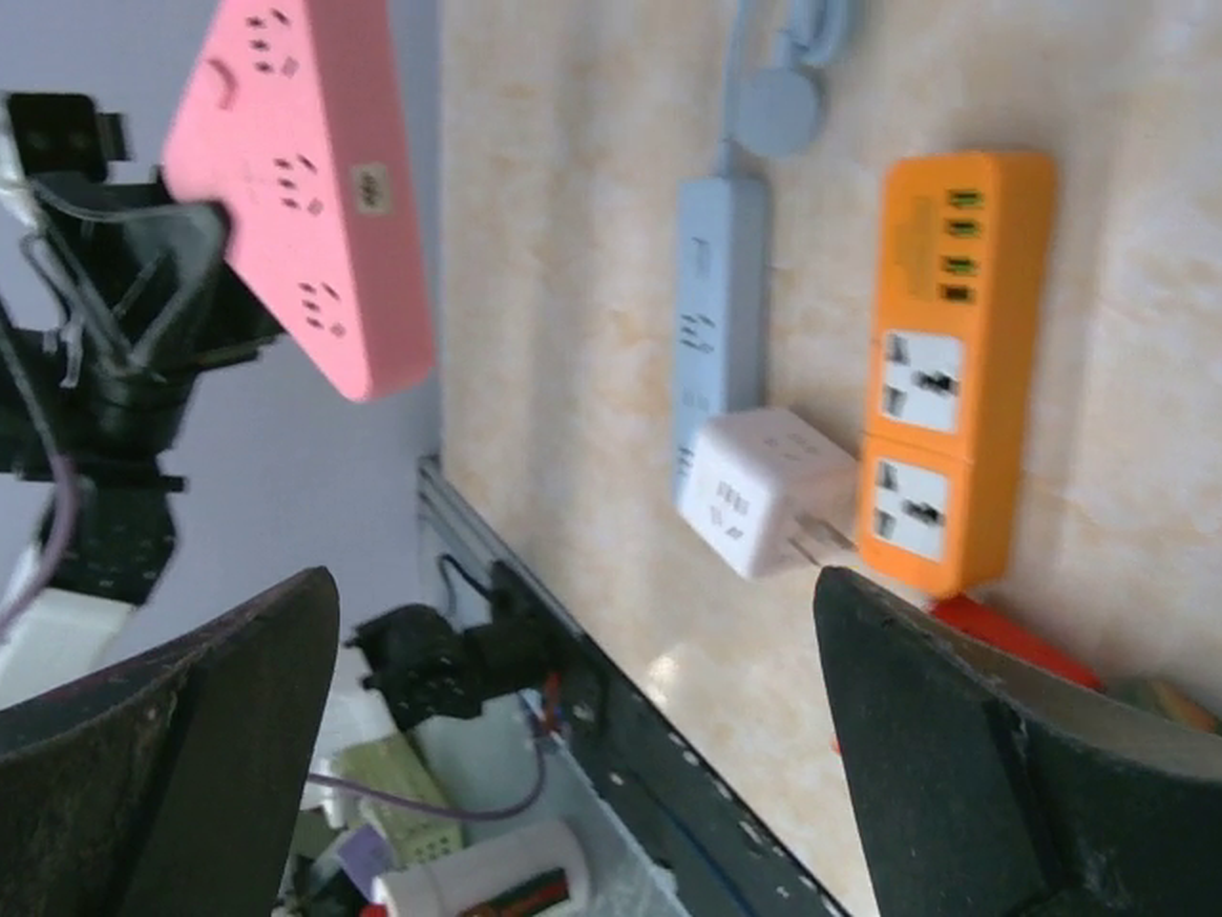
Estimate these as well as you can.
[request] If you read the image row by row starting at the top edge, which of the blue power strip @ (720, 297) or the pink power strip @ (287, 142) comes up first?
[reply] The pink power strip.
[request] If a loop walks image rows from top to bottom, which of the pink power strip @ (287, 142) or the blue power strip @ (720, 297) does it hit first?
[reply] The pink power strip.
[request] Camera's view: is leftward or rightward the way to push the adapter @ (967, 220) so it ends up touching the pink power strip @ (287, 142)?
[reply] Leftward.
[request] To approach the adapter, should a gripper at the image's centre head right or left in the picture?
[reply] Right.
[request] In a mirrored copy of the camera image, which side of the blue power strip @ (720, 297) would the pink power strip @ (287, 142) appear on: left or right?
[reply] Right.
